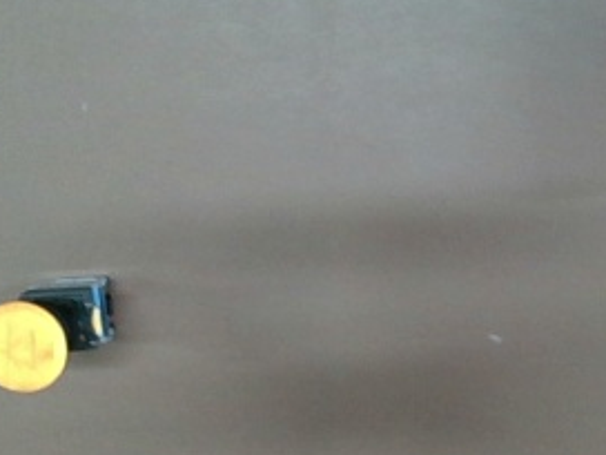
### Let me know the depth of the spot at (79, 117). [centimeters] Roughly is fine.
42

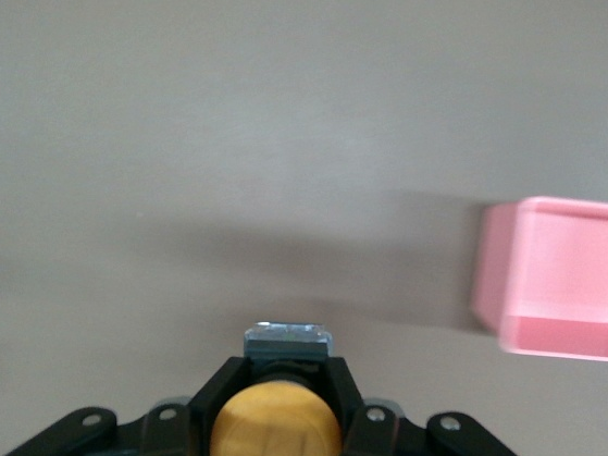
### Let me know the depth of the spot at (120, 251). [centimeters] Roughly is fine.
34

